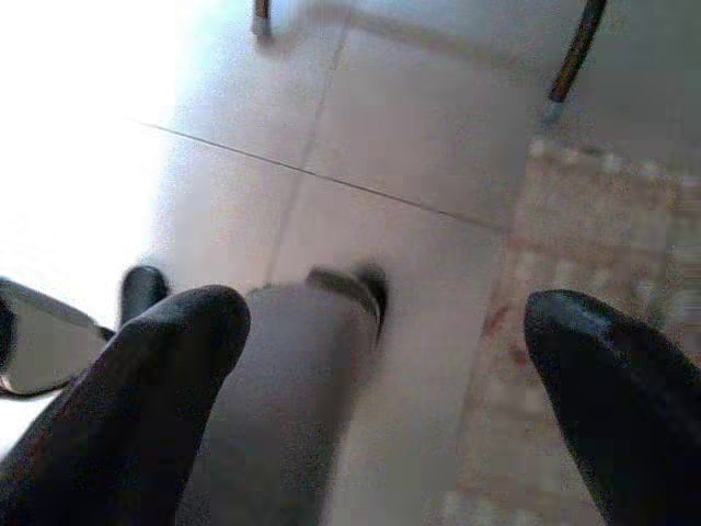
* **the point at <290, 70> vs the point at <598, 471> nearer:** the point at <598, 471>
* **depth offset the floor near <415, 144> relative to the point at <135, 362>:** 52.6 centimeters
* **viewer distance to the point at <195, 170>:** 60.8 centimeters
